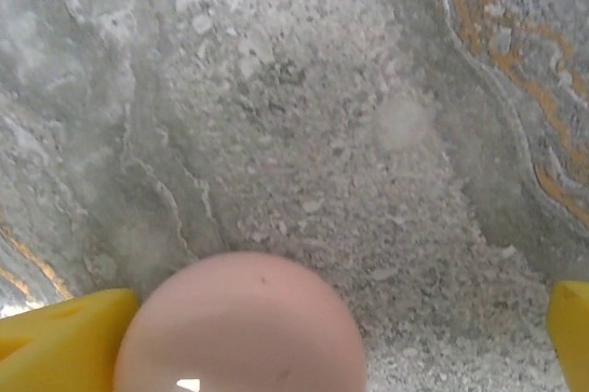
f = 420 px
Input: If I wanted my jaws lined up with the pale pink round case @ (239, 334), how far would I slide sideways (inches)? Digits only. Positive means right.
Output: -0.8
